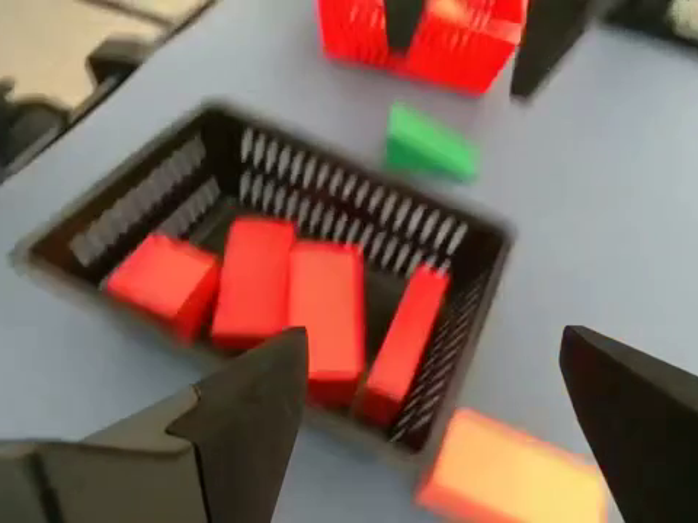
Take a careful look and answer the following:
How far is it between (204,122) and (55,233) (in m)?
0.081

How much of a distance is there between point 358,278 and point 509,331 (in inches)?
3.43

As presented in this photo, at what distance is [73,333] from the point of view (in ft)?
0.677

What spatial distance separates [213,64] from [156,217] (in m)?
0.166

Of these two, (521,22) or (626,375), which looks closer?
(626,375)

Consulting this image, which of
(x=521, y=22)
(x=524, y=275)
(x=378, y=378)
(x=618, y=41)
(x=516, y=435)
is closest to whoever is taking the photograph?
(x=378, y=378)

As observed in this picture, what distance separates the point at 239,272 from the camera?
204 millimetres

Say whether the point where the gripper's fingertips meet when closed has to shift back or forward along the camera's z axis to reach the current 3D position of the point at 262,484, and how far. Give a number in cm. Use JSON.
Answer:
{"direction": "back", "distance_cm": 2.8}

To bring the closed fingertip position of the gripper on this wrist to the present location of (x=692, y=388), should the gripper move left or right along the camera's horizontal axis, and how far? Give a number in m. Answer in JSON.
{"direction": "right", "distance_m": 0.033}

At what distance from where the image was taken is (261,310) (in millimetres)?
194

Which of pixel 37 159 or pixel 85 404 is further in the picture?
pixel 37 159

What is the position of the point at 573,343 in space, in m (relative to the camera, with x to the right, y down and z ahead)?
(0.048, 0.018, 0.096)

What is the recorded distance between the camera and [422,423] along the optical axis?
6.28 inches

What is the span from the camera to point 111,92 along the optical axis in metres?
0.305

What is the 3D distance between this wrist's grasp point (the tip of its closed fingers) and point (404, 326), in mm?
78

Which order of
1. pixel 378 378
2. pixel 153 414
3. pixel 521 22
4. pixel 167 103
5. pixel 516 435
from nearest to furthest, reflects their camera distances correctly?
pixel 153 414, pixel 378 378, pixel 516 435, pixel 167 103, pixel 521 22

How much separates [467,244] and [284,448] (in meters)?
0.139

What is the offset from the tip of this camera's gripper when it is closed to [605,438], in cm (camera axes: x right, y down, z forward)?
(2.8, 1.4, -2.4)

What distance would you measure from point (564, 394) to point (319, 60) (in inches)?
11.10

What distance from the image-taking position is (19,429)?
182mm

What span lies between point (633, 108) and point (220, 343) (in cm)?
36.8

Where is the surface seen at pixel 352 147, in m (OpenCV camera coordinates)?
(0.003, -0.072, 0.297)

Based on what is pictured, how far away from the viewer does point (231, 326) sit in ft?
0.624

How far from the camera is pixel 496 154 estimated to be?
309 millimetres

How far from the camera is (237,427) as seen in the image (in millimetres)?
70

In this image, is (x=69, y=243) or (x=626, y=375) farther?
(x=69, y=243)

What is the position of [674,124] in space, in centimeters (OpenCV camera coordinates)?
(26.4, -11.2, 35.9)
